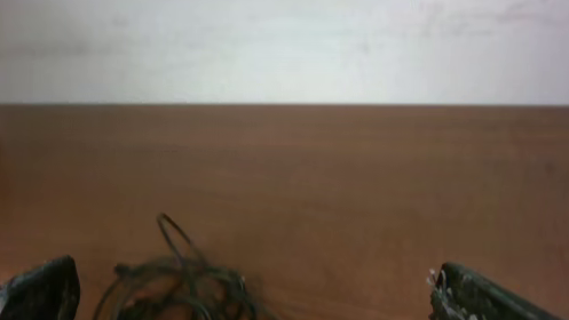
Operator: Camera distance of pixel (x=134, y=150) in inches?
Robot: The camera depth at pixel (x=134, y=150) is 24.1 in.
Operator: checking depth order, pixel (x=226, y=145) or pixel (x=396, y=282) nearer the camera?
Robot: Weighing pixel (x=226, y=145) against pixel (x=396, y=282) for camera distance, the nearer is pixel (x=396, y=282).
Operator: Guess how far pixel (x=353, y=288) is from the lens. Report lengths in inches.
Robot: The camera sees pixel (x=353, y=288) at a depth of 13.7 in.
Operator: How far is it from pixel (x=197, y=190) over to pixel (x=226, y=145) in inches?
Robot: From pixel (x=197, y=190) to pixel (x=226, y=145) it is 4.4 in.
